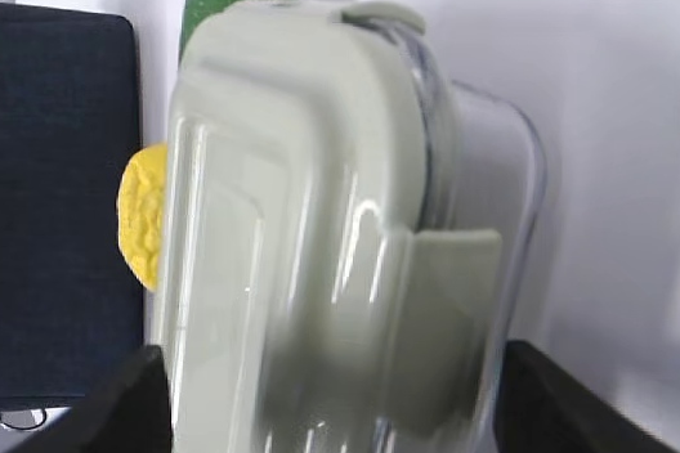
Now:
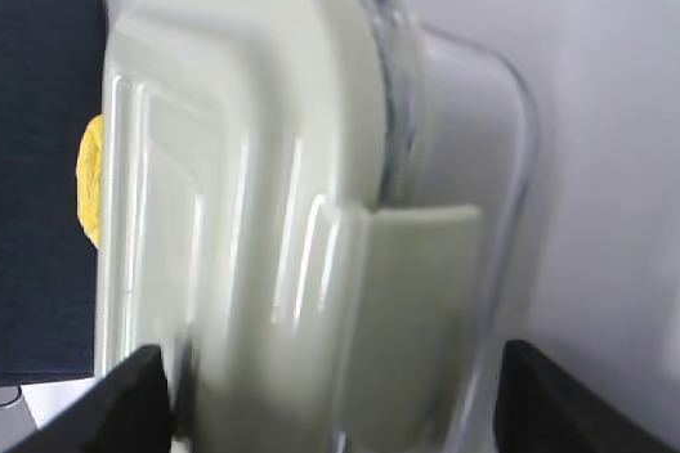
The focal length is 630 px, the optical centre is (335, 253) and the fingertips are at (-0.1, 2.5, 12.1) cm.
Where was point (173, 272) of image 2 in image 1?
[231, 286]
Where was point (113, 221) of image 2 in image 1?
[172, 247]
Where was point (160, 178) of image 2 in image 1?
[219, 206]
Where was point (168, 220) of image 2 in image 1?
[228, 240]
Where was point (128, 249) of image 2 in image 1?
[185, 269]
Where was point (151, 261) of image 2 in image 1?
[209, 276]
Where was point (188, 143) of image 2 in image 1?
[251, 174]
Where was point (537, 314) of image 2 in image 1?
[547, 323]
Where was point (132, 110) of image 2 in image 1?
[195, 148]
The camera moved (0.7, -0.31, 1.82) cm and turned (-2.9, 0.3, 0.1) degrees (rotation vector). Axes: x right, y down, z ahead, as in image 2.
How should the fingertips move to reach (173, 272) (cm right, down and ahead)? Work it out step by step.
Same point in image 1: (231, 286)
Lens distortion: small
Without the rotation = (231, 286) rotated by (2.9, -0.3, -0.1) degrees = (228, 254)
Parallax in x = 228 - 173 = 55 px
Pixels from centre = 228 - 335 = -107 px
Depth = (focal length * move right - pixels from centre * move ahead) / parallax = (630 * 0.7 - (-107) * 1.82) / 55 = (441 - (-194.74)) / 55 = 635.74 / 55 = 11.6 cm
Right of the camera = (x - centre x) * depth / focal length = (173 - 335) * 11.6 / 630 = -3.0 cm
Down from the camera = (y - centre y) * depth / focal length = (272 - 253) * 11.6 / 630 = 0.3 cm
From the fingertips = (right, down, depth) - fingertips = (-3.0, 0.3, 11.6) - (-0.1, 2.5, 12.1) = (-2.9, -2.2, -0.5) cm
Between the fingers? no
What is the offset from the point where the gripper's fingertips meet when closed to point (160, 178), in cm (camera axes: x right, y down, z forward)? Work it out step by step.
Same point in image 1: (219, 206)
Lens distortion: small
Without the rotation = (219, 206) rotated by (2.9, -0.3, -0.1) degrees = (215, 174)
Parallax in x = 215 - 160 = 55 px
Pixels from centre = 215 - 335 = -120 px
Depth = (focal length * move right - pixels from centre * move ahead) / parallax = (630 * 0.7 - (-120) * 1.82) / 55 = (441 - (-218.4)) / 55 = 659.4 / 55 = 12.0 cm
Right of the camera = (x - centre x) * depth / focal length = (160 - 335) * 12.0 / 630 = -3.3 cm
Down from the camera = (y - centre y) * depth / focal length = (178 - 253) * 12.0 / 630 = -1.4 cm
From the fingertips = (right, down, depth) - fingertips = (-3.3, -1.4, 12.0) - (-0.1, 2.5, 12.1) = (-3.2, -3.9, -0.1) cm
Between the fingers? no
